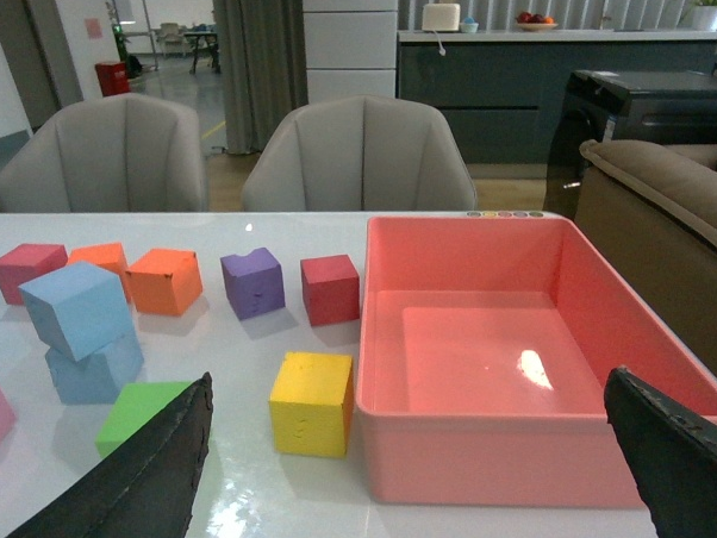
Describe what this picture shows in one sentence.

Colorful blocks and an empty pink bin sit on a white table, with chairs and a counter behind it and dark gripper fingers at the lower edges.

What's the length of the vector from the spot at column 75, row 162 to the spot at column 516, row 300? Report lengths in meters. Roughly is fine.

Somewhere around 1.01m.

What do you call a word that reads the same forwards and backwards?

A palindrome

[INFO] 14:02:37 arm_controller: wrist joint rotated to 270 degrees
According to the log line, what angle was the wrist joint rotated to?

270 degrees

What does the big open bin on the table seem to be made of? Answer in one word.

Plastic

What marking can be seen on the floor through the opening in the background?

A yellow line

